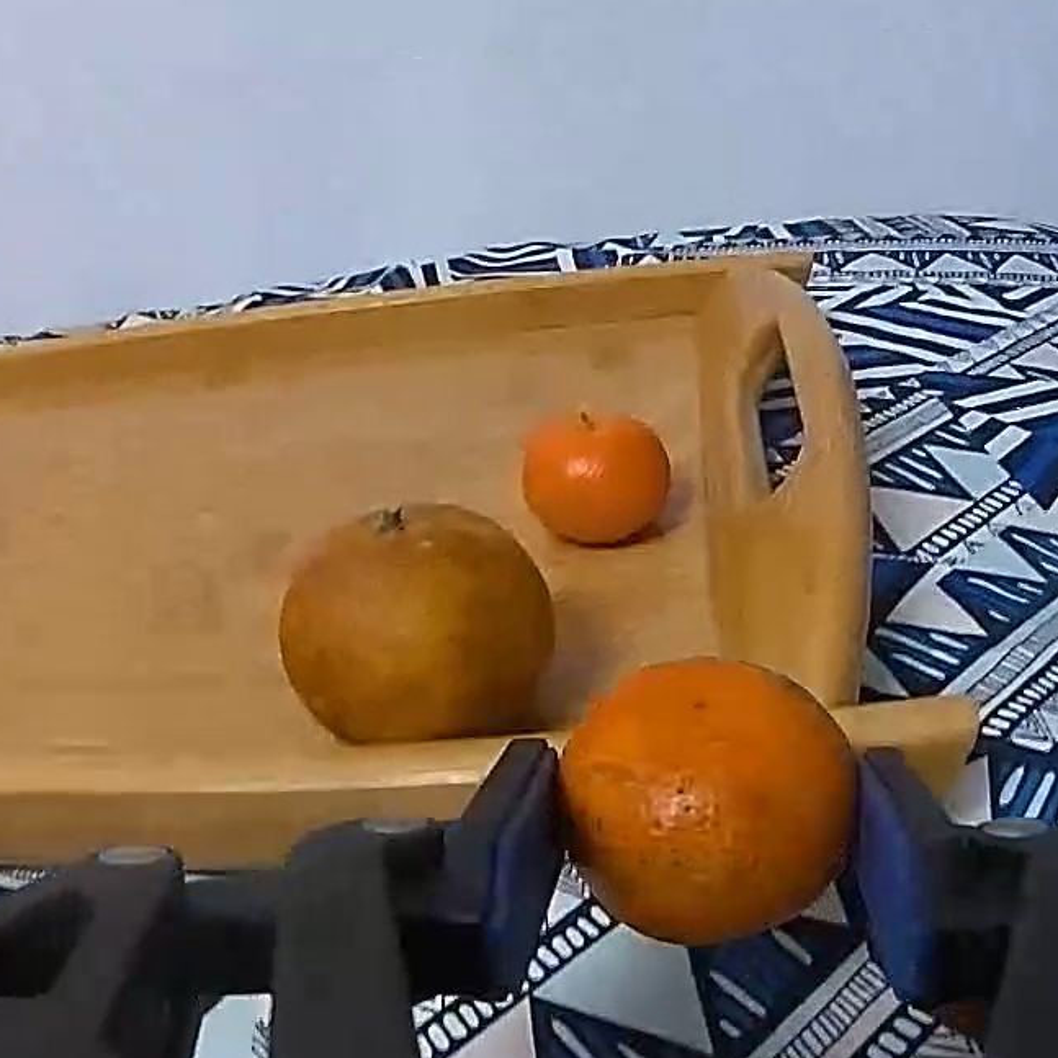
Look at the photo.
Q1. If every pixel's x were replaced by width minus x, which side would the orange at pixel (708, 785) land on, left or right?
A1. left

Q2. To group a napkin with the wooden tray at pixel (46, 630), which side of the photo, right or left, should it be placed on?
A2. left

